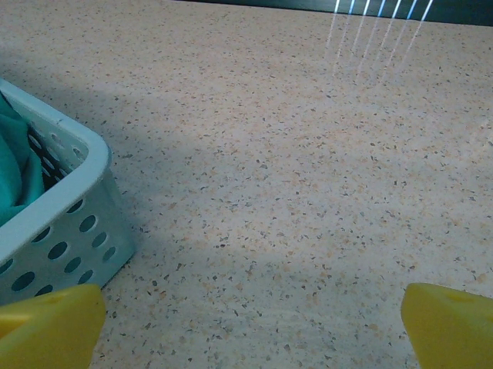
> Before grasping, the arm should get the teal fabric at pixel <14, 131> into the image centre. Should the camera yaw left or right?
left
> To move the teal fabric at pixel <14, 131> farther from the frame's centre, would a left or right pan of the camera help?
right
